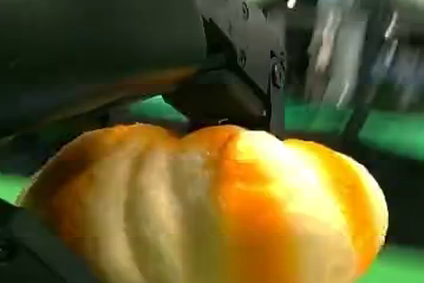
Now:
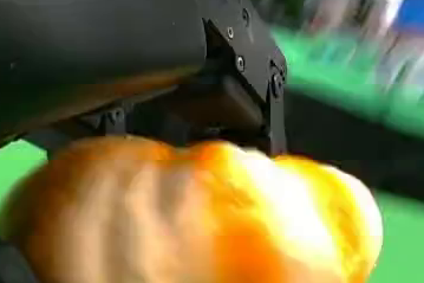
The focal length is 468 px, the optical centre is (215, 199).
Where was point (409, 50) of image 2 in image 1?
out of view
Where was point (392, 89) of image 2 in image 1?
out of view
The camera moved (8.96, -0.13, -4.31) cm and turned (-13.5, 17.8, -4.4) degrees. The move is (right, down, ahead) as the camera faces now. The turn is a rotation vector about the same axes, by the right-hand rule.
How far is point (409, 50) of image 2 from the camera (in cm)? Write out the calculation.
In image 1: out of view, so can't triangulate
Estimated depth ≈ 86.0 cm
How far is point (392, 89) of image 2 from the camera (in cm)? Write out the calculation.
In image 1: out of view, so can't triangulate
Estimated depth ≈ 81.2 cm
